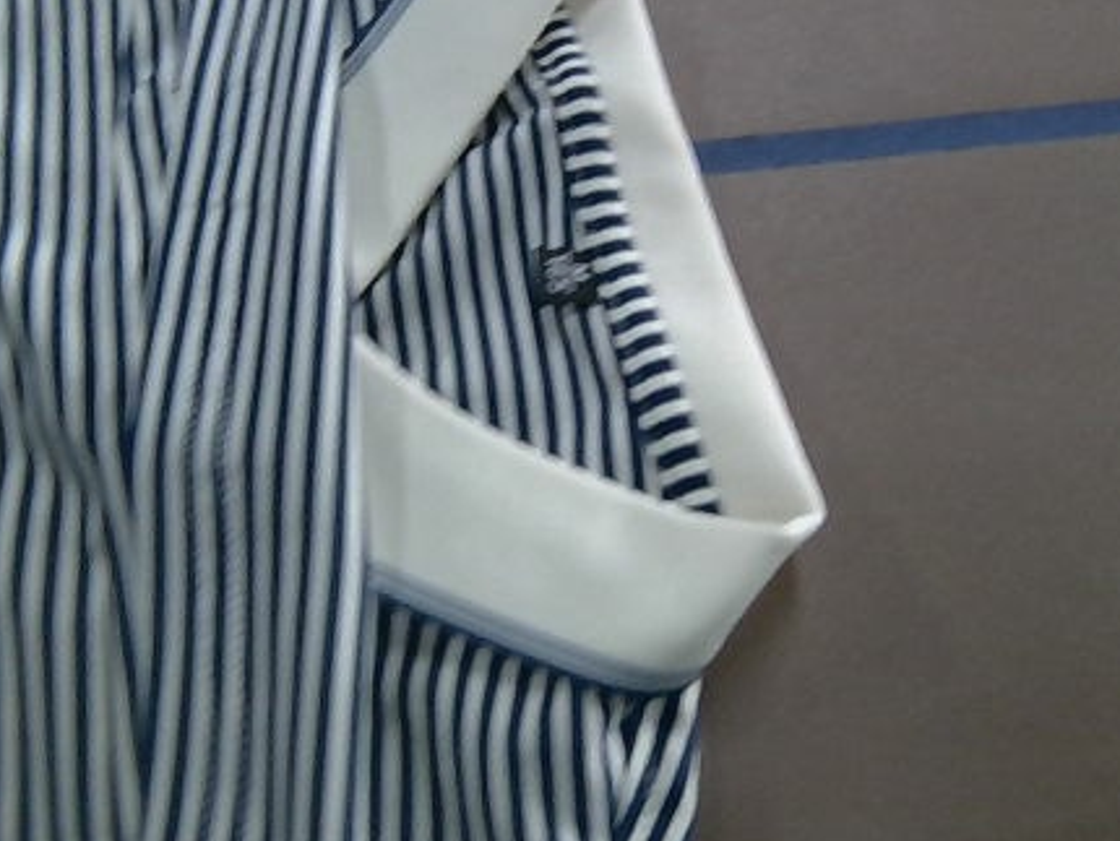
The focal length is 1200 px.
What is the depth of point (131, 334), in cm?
25.7
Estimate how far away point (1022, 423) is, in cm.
27.0
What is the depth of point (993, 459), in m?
0.267
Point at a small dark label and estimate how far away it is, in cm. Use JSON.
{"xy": [561, 274], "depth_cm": 26.8}
